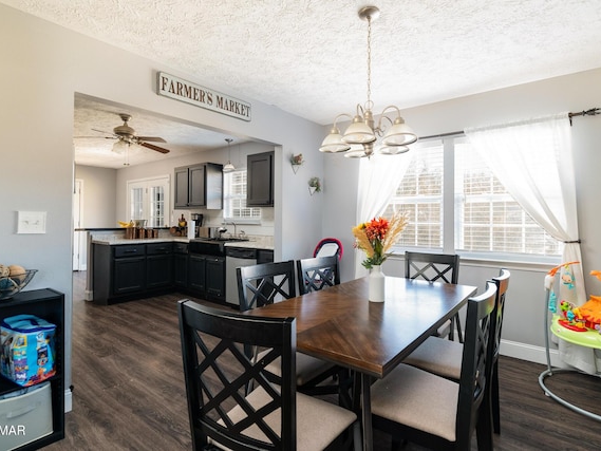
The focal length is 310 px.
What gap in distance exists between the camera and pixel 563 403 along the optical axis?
210 centimetres

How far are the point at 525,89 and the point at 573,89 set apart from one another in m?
0.36

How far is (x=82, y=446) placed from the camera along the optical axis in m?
1.85

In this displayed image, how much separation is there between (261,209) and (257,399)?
3940 mm

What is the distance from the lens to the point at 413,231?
3571 mm

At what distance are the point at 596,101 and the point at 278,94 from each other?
286cm

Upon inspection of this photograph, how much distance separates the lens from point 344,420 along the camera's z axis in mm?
1225

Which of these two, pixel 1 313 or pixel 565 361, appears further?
pixel 565 361

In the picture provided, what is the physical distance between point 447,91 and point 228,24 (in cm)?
219

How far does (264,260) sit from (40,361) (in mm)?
2533

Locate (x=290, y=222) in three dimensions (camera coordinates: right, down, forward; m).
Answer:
(-0.11, -0.04, 3.86)

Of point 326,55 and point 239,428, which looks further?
point 326,55

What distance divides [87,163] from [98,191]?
2.56 feet

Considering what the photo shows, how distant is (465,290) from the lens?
2159 mm

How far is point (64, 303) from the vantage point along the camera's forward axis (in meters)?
2.08

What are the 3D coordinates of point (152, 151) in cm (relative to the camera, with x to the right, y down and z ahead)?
(-281, -141, 611)

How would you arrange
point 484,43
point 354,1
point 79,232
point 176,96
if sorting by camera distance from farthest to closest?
point 79,232 > point 176,96 > point 484,43 > point 354,1

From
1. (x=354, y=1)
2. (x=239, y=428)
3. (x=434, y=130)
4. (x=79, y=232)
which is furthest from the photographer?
(x=79, y=232)

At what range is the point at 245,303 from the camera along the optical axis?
1.92 metres

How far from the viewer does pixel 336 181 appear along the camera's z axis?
416 cm

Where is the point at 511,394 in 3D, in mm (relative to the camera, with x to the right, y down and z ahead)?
(1595, 1273, 2264)

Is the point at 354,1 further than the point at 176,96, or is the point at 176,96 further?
the point at 176,96

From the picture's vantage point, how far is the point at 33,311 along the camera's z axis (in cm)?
205
